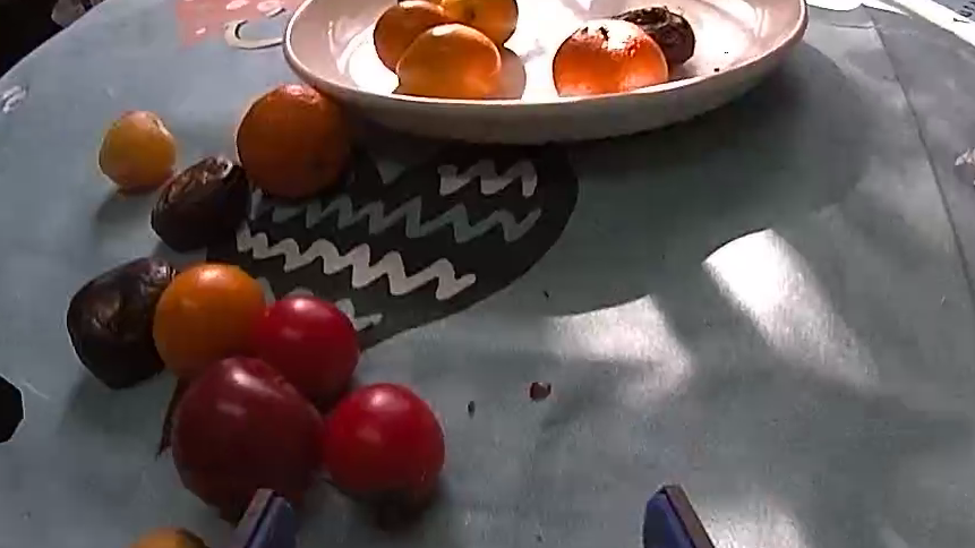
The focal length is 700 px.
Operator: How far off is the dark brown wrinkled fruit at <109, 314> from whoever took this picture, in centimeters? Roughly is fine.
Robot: ~21 cm
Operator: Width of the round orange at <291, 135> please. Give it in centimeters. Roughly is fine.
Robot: ~4 cm
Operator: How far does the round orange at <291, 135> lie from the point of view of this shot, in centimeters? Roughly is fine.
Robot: ~25 cm
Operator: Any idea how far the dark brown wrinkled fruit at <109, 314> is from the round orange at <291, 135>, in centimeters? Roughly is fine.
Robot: ~10 cm
